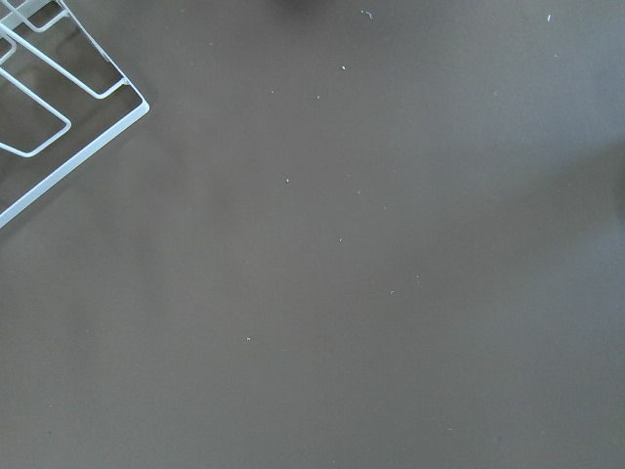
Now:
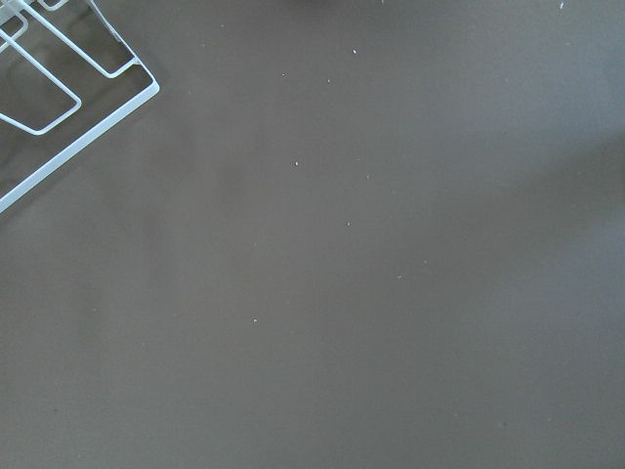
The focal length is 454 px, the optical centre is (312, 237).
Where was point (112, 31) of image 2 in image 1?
[101, 52]
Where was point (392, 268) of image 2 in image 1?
[384, 283]
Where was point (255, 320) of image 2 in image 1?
[248, 339]
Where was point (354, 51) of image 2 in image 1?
[343, 67]
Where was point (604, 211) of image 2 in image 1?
[594, 222]
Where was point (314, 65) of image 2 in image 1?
[304, 82]
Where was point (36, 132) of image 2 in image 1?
[26, 154]
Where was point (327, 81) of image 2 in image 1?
[317, 98]
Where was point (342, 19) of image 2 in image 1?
[330, 35]
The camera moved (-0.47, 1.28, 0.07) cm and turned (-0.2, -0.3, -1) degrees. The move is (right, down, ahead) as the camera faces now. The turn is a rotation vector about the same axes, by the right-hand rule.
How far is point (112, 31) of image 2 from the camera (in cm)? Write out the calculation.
Same point in image 1: (101, 52)
Lens distortion: small
Corrected for the turn = (101, 52) rotated by (0.2, 0.3, 1) degrees = (107, 47)
Disparity in y = 47 - 31 = 16 px
Pixels from centre = 47 - 237 = -190 px
Depth = (focal length * move down - pixels from centre * move ahead) / disparity = (454 * 1.28 - (-190) * 0.07) / 16 = (581.12 - (-13.3)) / 16 = 594.42 / 16 = 37.2 cm
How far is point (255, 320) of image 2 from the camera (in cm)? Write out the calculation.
Same point in image 1: (248, 339)
Lens distortion: small
Corrected for the turn = (248, 339) rotated by (0.2, 0.3, 1) degrees = (249, 336)
Disparity in y = 336 - 320 = 16 px
Pixels from centre = 336 - 237 = 99 px
Depth = (focal length * move down - pixels from centre * move ahead) / disparity = (454 * 1.28 - 99 * 0.07) / 16 = (581.12 - 6.93) / 16 = 574.19 / 16 = 35.9 cm
